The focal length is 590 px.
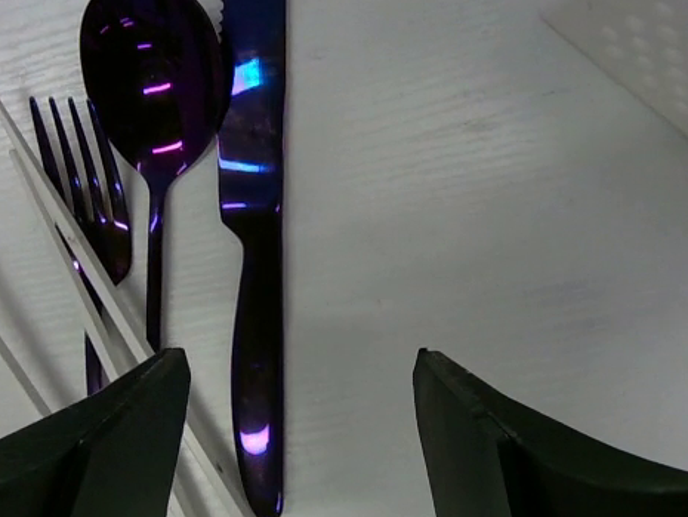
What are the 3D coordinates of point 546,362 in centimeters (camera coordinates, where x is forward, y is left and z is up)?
(19.0, -6.5, -3.3)

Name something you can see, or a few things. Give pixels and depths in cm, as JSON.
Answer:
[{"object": "purple fork", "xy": [108, 233], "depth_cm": 17.4}, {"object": "purple spoon", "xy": [148, 62], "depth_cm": 14.6}, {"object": "purple knife", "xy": [255, 225], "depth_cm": 17.6}]

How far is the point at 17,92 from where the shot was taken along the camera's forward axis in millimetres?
167

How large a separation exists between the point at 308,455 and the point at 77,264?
0.319 feet

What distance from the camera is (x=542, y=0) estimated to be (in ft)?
0.559

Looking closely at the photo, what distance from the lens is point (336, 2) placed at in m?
0.168

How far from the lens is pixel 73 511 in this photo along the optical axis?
0.075 meters

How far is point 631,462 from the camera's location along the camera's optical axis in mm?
79

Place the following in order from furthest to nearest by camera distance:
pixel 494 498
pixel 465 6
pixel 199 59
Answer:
1. pixel 465 6
2. pixel 199 59
3. pixel 494 498

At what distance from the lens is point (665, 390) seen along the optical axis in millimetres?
194

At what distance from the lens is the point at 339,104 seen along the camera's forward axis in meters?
0.173

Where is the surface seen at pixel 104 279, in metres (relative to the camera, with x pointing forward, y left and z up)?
(0.175, 0.074, -0.006)

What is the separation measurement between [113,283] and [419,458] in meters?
0.115

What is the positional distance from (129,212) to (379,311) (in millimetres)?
83

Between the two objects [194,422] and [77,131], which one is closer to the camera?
[77,131]

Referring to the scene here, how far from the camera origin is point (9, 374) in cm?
18.2

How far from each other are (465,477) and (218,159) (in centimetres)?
11.4

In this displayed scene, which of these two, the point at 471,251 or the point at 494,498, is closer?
the point at 494,498
